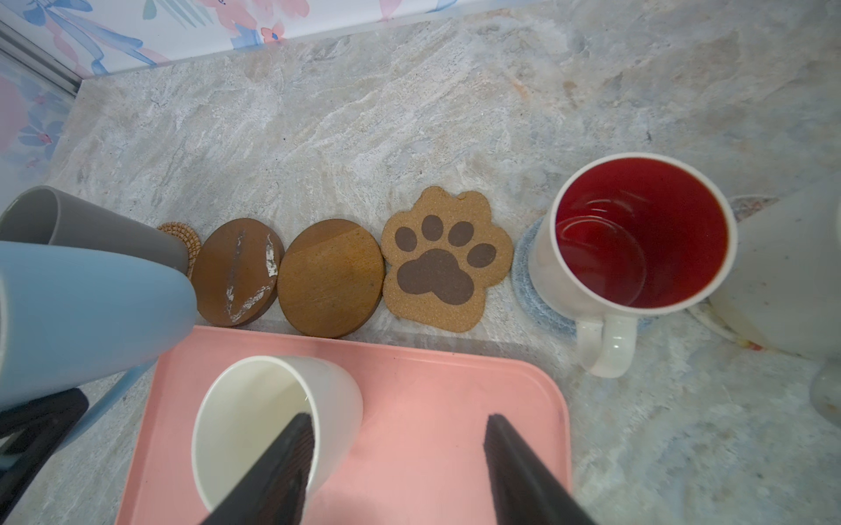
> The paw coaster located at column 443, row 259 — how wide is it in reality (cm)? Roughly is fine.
Around 12 centimeters, I'd say.
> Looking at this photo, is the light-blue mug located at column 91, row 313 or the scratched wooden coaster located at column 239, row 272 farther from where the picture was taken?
The scratched wooden coaster, it's more distant.
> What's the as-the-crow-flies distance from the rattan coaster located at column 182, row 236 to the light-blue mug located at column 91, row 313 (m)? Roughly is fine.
~0.21 meters
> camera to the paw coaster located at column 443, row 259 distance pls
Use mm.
About 261 millimeters.
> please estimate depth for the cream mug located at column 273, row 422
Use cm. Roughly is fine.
Its depth is about 22 centimeters.
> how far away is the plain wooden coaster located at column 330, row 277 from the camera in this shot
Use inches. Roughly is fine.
Looks like 11 inches.
